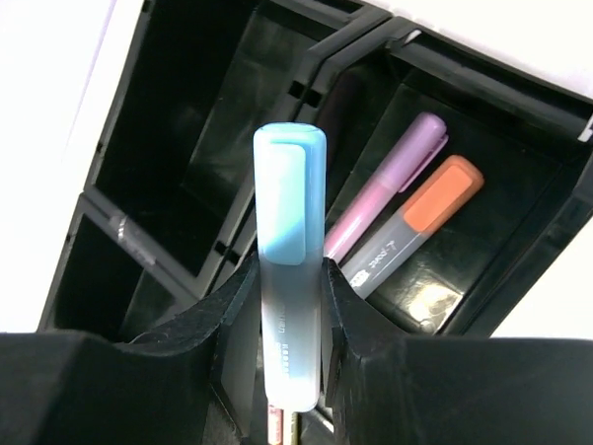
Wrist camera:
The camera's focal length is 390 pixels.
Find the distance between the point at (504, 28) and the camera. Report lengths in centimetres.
Maybe 20.4 cm.
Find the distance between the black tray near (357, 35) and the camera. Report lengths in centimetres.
Maybe 18.2 cm.
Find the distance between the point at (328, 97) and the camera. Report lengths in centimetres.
Maybe 17.1 cm.
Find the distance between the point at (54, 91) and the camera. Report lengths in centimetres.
Maybe 34.5 cm.
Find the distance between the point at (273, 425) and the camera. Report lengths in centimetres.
Maybe 28.5 cm.
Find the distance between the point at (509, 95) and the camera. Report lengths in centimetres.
Maybe 16.7 cm.
